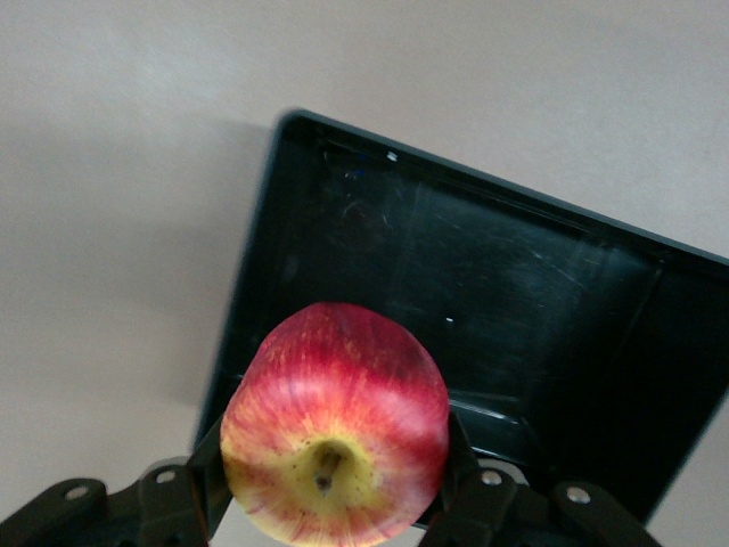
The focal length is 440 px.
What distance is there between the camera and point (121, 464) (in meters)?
0.419

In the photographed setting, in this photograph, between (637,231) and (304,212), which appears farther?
(304,212)

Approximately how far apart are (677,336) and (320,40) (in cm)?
34.5

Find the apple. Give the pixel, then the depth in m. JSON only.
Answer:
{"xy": [336, 423], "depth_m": 0.114}

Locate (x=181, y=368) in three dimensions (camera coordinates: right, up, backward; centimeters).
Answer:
(-16.6, -8.0, -39.2)

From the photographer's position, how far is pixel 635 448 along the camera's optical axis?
33.6 centimetres

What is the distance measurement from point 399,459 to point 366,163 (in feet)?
0.857

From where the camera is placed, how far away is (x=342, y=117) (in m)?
0.333

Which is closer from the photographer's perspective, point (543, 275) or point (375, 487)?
point (375, 487)

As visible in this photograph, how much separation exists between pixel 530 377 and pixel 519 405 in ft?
0.092

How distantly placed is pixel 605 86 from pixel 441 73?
4.81 inches

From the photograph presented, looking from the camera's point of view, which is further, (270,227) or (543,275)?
(543,275)

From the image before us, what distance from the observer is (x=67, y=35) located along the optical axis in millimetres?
319

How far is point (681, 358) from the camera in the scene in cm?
32.1

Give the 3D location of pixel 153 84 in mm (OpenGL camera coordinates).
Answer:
(-161, 145, -327)

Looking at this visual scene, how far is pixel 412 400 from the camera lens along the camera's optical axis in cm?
11.9

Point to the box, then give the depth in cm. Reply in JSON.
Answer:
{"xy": [478, 286], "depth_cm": 36.5}

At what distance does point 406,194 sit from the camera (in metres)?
0.346

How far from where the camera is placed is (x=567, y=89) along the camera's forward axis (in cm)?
32.5
